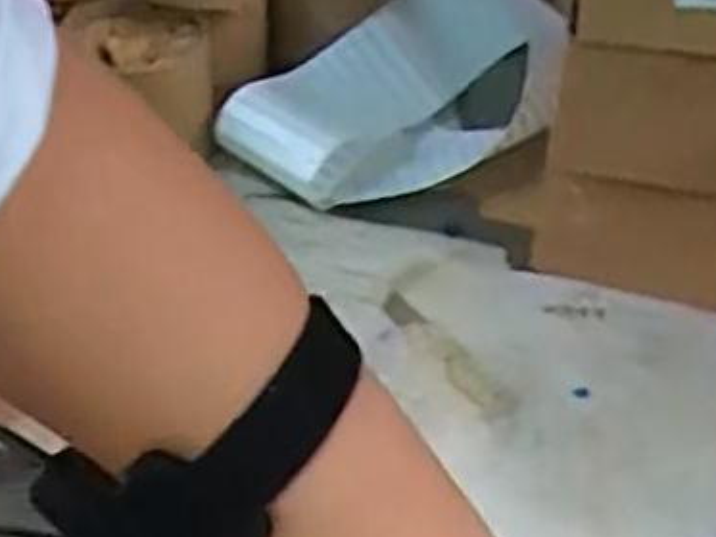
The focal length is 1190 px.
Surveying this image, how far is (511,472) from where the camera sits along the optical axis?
629mm

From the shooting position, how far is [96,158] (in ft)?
0.967

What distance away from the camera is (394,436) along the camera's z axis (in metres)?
0.301

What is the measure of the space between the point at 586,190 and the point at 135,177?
0.434 metres

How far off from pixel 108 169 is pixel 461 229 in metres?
0.478

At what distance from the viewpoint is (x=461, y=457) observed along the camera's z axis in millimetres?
642

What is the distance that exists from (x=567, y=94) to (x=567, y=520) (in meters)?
0.235

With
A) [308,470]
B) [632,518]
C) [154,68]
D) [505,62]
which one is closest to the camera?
[308,470]

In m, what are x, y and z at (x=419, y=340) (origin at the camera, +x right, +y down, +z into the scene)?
(0.036, 0.042, 0.695)

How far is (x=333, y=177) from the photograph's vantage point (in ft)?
2.508

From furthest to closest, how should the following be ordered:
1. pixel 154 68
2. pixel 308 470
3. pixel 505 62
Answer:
1. pixel 505 62
2. pixel 154 68
3. pixel 308 470

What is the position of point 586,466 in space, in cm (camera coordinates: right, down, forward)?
(12.3, 10.7, 63.8)

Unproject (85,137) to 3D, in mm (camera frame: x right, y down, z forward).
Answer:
(-67, -32, 293)

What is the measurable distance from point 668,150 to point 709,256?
85 millimetres

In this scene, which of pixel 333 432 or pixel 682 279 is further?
pixel 682 279

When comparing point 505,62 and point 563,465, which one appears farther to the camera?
point 505,62

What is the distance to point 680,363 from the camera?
0.696m

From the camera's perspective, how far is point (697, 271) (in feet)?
2.390

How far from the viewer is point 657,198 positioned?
0.695 meters

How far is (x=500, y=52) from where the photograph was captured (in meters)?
0.908

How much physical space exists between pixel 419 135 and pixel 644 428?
26.7 centimetres

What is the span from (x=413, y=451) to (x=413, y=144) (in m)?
0.511

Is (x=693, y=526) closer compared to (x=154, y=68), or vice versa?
(x=693, y=526)
